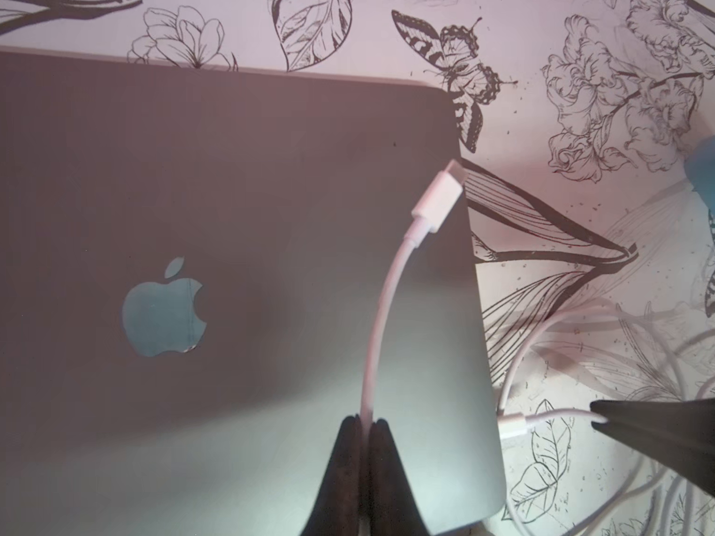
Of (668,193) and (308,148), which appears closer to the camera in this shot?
(308,148)

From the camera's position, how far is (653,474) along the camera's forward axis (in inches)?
8.03

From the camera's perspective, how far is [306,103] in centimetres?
16.2

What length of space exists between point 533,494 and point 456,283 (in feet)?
0.403

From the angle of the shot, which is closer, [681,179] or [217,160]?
[217,160]

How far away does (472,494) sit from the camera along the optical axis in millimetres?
161

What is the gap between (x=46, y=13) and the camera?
0.150 metres

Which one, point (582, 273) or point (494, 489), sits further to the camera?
point (582, 273)

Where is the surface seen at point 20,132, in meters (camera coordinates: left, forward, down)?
(0.137, 0.131, -0.052)

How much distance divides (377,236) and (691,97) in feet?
1.055

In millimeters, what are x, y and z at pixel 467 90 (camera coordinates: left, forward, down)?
(-72, 203, -110)

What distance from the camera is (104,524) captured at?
12.5 centimetres

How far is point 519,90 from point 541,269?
0.388 ft

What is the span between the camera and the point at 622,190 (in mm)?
227

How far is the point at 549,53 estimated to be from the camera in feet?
0.740

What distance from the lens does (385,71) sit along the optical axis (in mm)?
190

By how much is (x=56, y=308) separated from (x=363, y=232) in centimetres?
12.9

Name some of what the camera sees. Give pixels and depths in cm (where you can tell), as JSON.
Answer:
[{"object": "charger plug", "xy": [513, 425], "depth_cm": 17.5}, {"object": "white cable", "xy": [379, 313]}]
